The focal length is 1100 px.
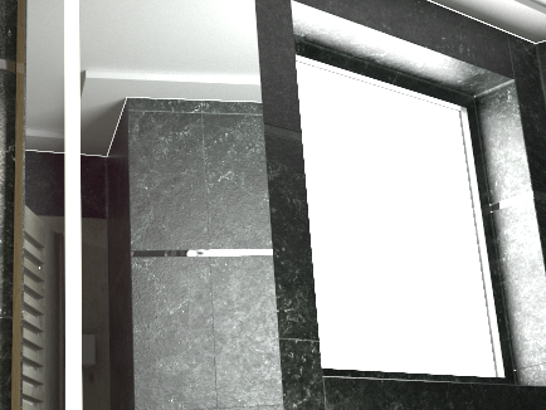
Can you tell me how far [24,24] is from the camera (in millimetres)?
2451

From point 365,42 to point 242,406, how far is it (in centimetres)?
136

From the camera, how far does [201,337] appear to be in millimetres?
2535

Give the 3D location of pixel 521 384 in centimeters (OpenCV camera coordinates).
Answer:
(82, 59, 362)

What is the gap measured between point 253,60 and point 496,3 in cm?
114

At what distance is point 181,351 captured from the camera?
2.49 meters

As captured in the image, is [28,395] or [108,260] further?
[108,260]

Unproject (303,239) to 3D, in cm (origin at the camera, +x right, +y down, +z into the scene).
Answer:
(8, 9, 290)

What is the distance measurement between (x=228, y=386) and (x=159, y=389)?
0.62 ft

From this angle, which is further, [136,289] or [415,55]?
[415,55]

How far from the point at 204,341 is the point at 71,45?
2.41 feet

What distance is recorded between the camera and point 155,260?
2.50m

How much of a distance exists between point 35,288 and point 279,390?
67cm

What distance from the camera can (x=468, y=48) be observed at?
3669mm

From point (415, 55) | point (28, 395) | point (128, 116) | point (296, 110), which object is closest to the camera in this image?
point (28, 395)

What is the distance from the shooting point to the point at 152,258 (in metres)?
2.50

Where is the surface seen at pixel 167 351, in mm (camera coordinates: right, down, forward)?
(-228, 318, 2463)

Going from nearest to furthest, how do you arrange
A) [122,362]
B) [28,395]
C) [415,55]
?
[28,395], [122,362], [415,55]

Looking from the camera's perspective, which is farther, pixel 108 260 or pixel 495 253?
pixel 495 253

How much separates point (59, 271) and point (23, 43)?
20.2 inches

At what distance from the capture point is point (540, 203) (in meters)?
3.70

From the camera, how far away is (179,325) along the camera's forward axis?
2502mm

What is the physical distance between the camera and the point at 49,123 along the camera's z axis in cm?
242
